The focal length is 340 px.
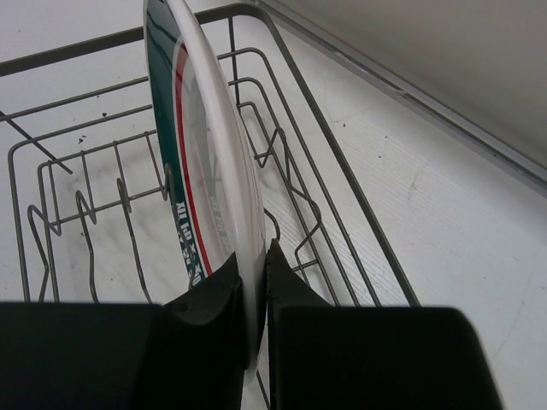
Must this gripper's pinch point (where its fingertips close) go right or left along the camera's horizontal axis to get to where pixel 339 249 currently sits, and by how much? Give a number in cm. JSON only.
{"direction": "right", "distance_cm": 6.6}

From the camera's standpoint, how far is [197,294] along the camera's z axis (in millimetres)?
86

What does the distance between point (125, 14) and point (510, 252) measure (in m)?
0.50

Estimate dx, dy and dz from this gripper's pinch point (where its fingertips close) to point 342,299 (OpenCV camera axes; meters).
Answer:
(0.066, 0.061, 0.140)

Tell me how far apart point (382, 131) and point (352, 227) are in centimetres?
10.4

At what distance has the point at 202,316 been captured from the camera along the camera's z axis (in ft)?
0.22

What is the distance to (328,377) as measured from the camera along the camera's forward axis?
0.098 ft

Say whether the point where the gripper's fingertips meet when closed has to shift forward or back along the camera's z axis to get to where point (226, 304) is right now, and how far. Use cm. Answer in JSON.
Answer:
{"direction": "back", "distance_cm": 7.2}

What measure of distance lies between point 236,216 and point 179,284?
233 millimetres

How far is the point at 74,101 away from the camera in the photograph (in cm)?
35.5

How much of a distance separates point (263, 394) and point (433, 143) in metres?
0.28

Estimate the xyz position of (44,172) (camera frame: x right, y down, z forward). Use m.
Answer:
(-0.246, -0.040, 0.355)

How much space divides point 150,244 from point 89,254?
62 mm

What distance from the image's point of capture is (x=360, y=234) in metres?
0.30

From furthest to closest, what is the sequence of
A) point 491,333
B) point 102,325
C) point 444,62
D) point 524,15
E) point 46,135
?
1. point 46,135
2. point 444,62
3. point 491,333
4. point 524,15
5. point 102,325

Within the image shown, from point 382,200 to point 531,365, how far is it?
0.17 meters

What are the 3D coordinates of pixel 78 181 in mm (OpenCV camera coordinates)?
(-205, -30, 348)

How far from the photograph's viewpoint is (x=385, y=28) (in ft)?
1.05

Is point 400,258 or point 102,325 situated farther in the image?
point 400,258

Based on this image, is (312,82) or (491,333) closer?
(491,333)

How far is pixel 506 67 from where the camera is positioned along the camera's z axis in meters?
0.27

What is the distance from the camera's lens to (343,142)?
13.09 inches

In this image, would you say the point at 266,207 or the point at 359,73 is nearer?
the point at 266,207

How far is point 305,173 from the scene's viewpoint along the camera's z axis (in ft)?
1.07

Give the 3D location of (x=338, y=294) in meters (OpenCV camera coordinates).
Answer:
(0.057, 0.073, 0.291)

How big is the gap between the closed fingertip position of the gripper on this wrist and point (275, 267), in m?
0.04

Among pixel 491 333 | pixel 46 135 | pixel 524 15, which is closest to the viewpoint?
pixel 524 15
